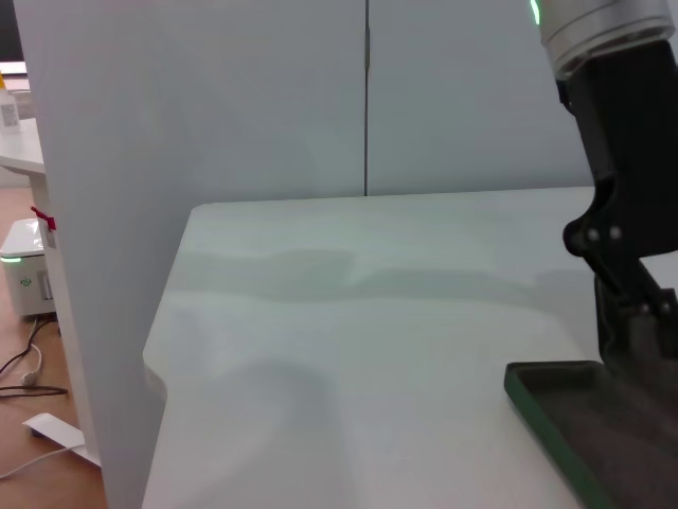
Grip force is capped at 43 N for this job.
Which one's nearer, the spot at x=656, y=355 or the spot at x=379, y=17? The spot at x=656, y=355.
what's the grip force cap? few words 43 N
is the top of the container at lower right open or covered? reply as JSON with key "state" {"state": "open"}
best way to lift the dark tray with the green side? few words hold opposite sides, keep it level
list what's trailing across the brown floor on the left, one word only cables
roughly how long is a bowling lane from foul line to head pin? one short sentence It's about 60 feet, or a bit over 18 metres.
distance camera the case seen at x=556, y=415 About 0.382m.
